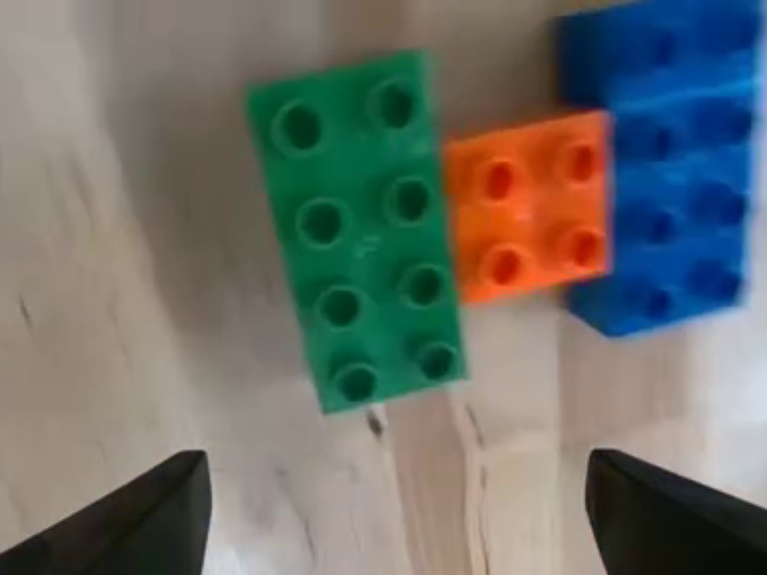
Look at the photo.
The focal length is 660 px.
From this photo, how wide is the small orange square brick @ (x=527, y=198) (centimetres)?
I'd put it at 3cm.
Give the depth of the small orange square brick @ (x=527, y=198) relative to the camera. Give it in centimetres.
It's 13cm away.
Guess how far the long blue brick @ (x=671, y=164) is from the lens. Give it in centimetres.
Approximately 13cm.
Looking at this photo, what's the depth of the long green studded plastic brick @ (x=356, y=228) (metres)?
Roughly 0.12m.
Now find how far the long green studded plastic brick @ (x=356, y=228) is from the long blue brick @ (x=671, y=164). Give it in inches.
It's about 3in.
